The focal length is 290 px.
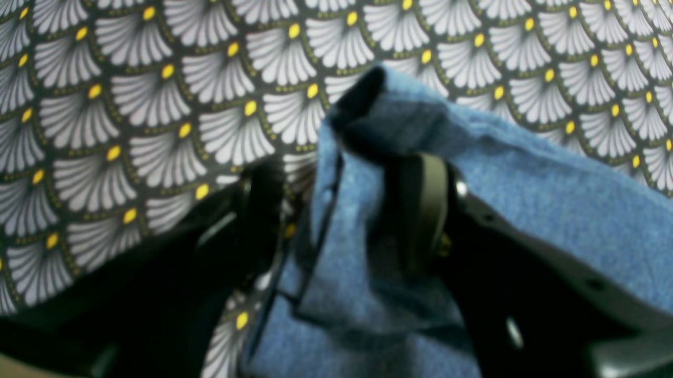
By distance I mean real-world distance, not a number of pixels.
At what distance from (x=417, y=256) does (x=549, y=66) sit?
127mm

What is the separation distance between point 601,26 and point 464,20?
0.077 metres

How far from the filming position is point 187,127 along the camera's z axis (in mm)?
123

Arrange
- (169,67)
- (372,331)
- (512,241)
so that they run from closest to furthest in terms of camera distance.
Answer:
1. (512,241)
2. (372,331)
3. (169,67)

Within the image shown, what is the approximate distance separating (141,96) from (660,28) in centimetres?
26.8

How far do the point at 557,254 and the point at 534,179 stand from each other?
0.229 feet

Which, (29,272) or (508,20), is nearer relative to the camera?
(29,272)

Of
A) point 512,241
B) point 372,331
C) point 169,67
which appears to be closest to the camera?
point 512,241

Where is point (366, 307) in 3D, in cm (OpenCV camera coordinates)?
(0.9, 4.2, 10.4)

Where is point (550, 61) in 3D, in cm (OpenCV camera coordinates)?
(10.5, -6.6, 14.3)

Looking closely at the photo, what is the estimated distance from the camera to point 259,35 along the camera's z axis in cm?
13.1

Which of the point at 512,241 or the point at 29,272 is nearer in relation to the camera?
the point at 512,241

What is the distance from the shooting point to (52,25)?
123mm

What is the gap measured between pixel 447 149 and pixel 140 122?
130 millimetres

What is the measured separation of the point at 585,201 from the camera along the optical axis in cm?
12.6

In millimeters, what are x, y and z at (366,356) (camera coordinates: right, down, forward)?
(9, 61, 106)

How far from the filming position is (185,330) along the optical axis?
6.9 cm

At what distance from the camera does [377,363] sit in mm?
106

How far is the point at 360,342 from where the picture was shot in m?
0.106

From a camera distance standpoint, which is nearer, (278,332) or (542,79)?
(278,332)

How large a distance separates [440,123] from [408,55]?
4.8 centimetres

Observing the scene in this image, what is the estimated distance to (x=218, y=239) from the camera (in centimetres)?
7.7

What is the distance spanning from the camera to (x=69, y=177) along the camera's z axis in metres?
0.115
